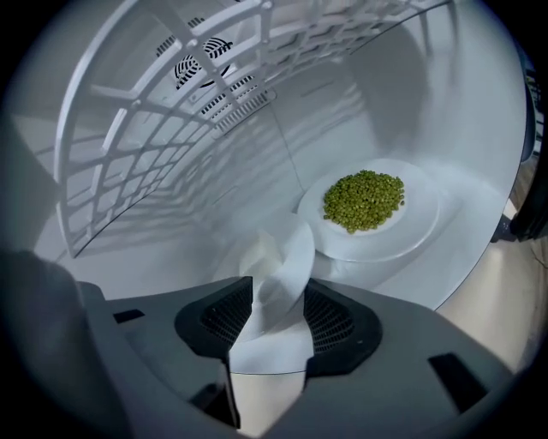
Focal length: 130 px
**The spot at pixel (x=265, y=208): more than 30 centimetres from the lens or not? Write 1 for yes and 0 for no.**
0

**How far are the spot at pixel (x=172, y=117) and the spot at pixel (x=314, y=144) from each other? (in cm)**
20.7 centimetres.

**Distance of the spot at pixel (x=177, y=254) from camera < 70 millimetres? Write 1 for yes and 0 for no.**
0

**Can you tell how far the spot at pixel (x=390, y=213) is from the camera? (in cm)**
9.1 centimetres.

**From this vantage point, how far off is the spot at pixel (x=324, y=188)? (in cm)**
16.0 centimetres.

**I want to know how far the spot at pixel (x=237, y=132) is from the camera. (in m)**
0.159 metres.

